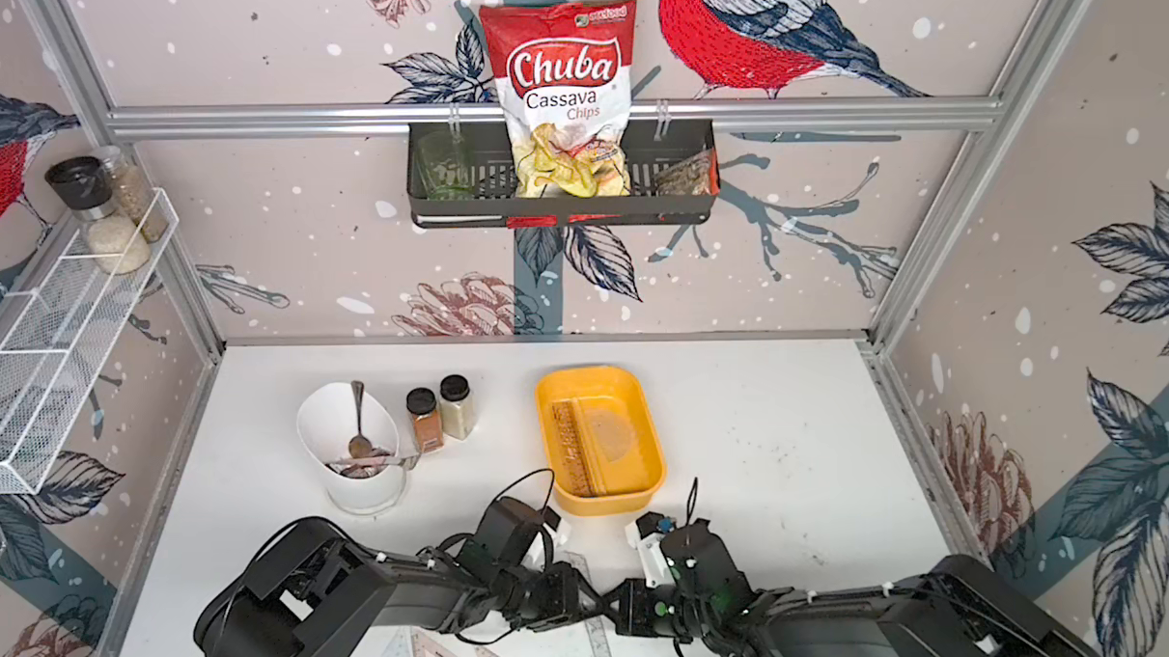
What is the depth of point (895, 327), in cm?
122.6
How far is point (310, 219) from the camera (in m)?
1.115
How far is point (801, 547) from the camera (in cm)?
97.3
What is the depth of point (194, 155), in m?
1.020
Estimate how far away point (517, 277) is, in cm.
120.3
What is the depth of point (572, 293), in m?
1.222
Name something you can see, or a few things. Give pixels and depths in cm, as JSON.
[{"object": "pink long stencil ruler", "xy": [570, 430], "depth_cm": 109.4}, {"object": "spice jar pale powder", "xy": [458, 407], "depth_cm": 103.6}, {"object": "white bowl", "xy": [371, 485], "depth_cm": 95.4}, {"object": "metal spoon in bowl", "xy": [360, 447], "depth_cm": 102.7}, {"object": "red Chuba chips bag", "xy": [564, 90], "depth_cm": 83.0}, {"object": "glass jar on shelf", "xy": [133, 191], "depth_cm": 86.3}]
